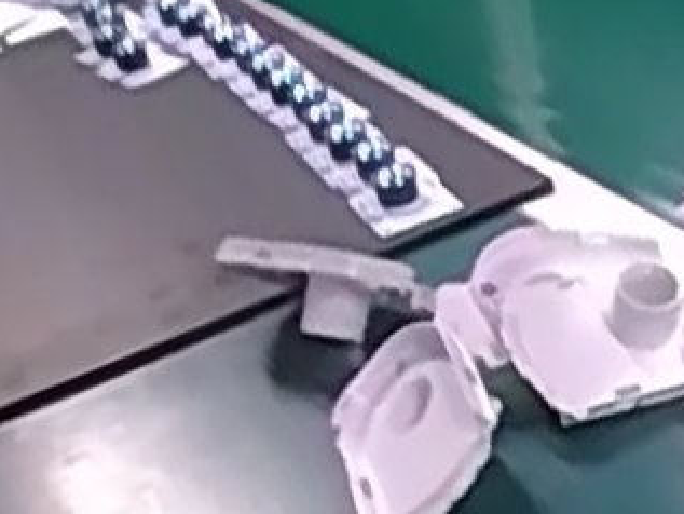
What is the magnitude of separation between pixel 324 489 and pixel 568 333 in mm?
110

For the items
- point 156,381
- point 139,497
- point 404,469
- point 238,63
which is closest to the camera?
point 404,469

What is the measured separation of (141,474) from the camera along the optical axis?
71.0 cm

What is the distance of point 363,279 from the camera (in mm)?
725

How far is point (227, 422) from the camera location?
0.73 metres

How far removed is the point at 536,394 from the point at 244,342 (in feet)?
0.57

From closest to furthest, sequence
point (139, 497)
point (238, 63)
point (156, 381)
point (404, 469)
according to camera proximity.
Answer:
1. point (404, 469)
2. point (139, 497)
3. point (156, 381)
4. point (238, 63)

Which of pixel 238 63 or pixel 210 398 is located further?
pixel 238 63

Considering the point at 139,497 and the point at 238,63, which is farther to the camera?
the point at 238,63

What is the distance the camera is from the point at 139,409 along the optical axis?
0.75m

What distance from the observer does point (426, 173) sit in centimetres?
82.4

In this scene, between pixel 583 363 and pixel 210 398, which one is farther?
pixel 210 398

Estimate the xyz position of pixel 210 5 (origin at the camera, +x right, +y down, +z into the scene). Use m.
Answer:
(-0.081, -0.156, 1.093)

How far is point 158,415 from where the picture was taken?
743 millimetres

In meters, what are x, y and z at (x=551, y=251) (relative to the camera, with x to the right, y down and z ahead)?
(0.084, -0.002, 0.695)

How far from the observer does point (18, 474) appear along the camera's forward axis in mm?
719

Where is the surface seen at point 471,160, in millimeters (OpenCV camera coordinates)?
(62, -46, 824)

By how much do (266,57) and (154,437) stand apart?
0.33 metres

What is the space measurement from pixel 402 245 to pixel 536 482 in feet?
0.66

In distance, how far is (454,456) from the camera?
1.985ft

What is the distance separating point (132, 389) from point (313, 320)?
0.09m

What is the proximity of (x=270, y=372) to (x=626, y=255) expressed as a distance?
6.40 inches

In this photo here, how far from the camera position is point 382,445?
0.63m
